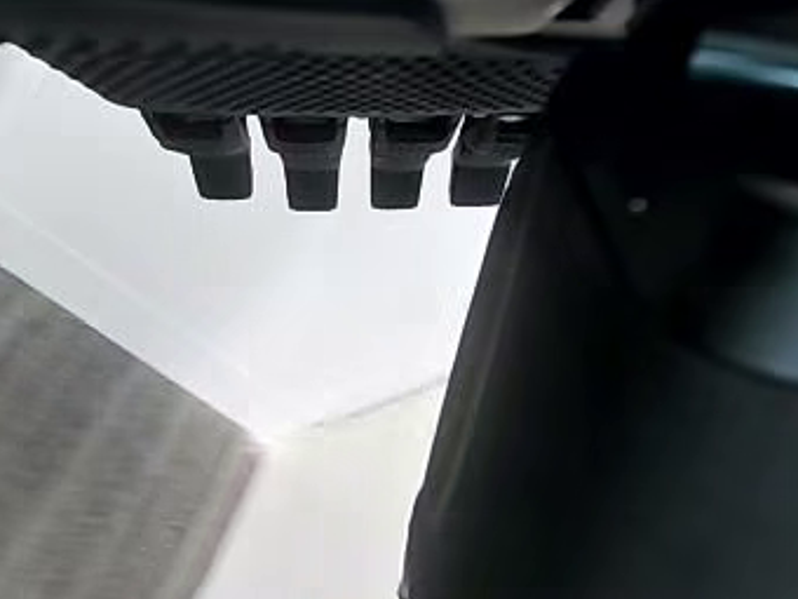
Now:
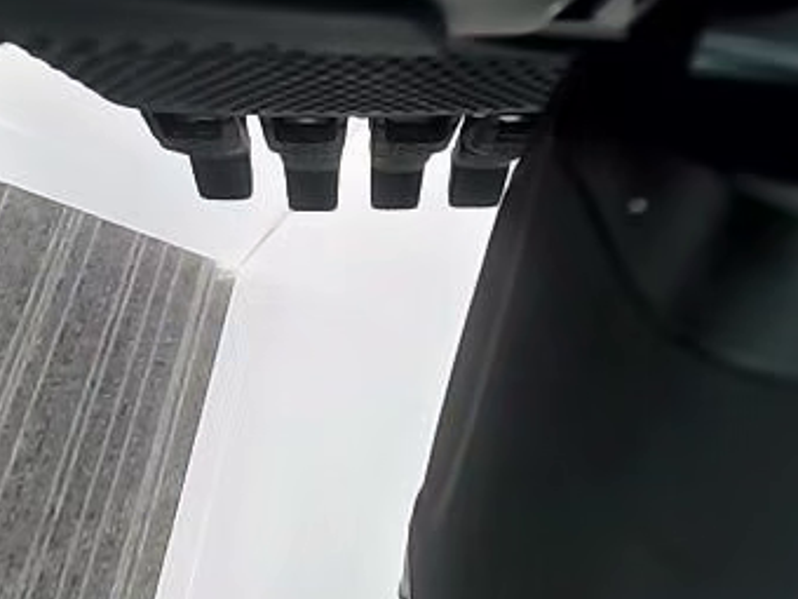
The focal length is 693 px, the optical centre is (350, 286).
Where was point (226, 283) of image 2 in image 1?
[255, 456]
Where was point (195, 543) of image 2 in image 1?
out of view
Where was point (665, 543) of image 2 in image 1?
on the gripper
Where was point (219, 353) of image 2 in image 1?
[232, 530]
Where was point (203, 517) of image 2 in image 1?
out of view
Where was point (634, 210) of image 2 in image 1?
on the gripper
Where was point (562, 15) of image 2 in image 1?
on the gripper
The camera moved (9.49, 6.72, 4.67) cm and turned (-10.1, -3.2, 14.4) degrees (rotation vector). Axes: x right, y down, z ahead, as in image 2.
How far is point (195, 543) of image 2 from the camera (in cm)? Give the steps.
Same point in image 1: out of view, so can't triangulate
Depth ≈ 51.7 cm
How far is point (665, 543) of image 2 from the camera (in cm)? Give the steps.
Same point in image 1: it moves with the camera, so can't triangulate
Depth ≈ 5.0 cm
